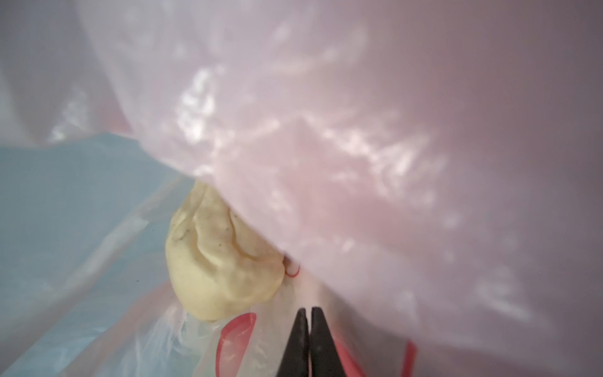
### How far away from the viewer does the cream-white fake fruit at (221, 261) sit? No need to be exact.
Approximately 9 centimeters.

### Which is the more distant of point (291, 359) and point (333, 332)?
Point (333, 332).

### Which of these two is further from the camera: point (323, 364), point (209, 261)?
Point (209, 261).

### how far is point (323, 364) from the cream-white fake fruit at (221, 261) in real life
No need to be exact.
Approximately 5 centimeters.

